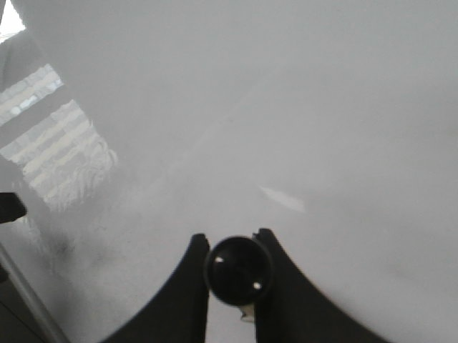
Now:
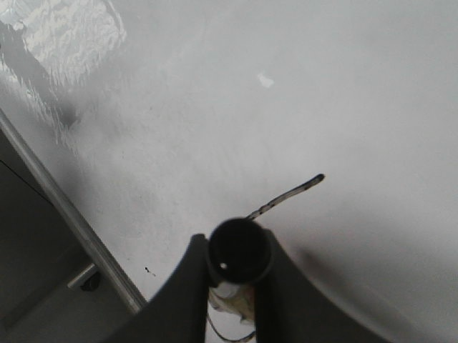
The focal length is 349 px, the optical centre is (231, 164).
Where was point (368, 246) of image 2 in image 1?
hidden
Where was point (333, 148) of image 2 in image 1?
hidden
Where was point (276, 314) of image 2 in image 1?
on the gripper
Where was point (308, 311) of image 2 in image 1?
on the gripper
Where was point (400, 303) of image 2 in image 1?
out of view
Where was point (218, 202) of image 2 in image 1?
hidden
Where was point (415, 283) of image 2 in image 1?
out of view
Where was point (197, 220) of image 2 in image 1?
hidden
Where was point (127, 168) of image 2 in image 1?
[108, 292]
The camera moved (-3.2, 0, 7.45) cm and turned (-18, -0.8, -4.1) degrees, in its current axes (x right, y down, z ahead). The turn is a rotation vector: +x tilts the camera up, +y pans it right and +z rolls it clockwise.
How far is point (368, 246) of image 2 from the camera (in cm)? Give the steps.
Same point in image 1: hidden, so can't triangulate
Depth by eye ≈ 14.8 cm
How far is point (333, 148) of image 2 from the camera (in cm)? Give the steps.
Same point in image 1: hidden, so can't triangulate
Depth by eye ≈ 15.5 cm
